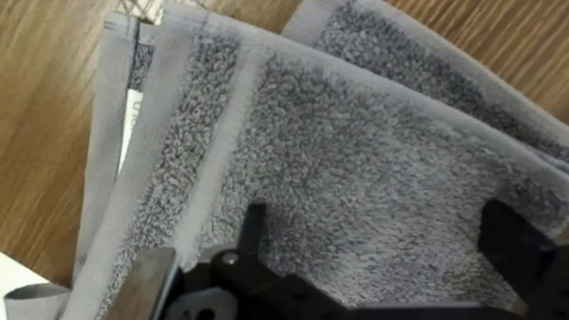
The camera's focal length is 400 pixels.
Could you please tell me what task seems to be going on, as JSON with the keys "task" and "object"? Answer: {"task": "handling or folding cloth", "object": "grey towel"}
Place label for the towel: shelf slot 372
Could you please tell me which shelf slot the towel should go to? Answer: Shelf slot 372
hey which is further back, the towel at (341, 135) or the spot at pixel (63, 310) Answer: spot at pixel (63, 310)
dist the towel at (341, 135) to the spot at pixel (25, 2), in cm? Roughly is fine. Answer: 13
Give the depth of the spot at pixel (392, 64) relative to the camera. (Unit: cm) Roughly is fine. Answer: 15
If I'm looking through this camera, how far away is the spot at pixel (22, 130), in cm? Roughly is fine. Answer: 17
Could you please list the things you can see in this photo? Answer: I can see grey towelling cloth, a wood-grain surface, a pale label and parts of a dark gripper.
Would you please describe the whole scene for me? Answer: Grey, fluffy towelling with smooth woven bands lies folded or layered on a brown wood-grain surface. Dark gripper parts reach in from the bottom and right edges, and a pale label shows near the left side of the cloth.
